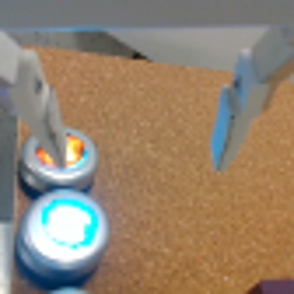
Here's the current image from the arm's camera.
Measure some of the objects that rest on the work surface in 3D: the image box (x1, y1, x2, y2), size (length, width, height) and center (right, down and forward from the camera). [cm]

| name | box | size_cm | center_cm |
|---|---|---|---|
| round silver metal container | [18, 126, 98, 192] | [6.5, 5.7, 3.9] | [-8.0, 2.0, 33.7] |

